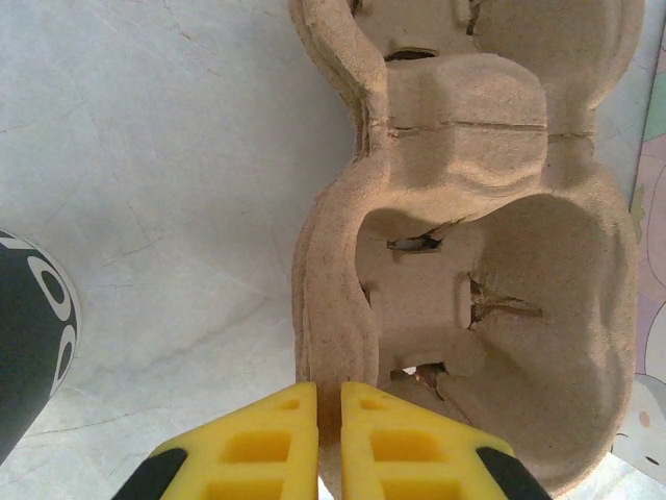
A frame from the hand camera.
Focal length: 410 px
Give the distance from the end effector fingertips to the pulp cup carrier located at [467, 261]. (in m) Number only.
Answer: 0.087
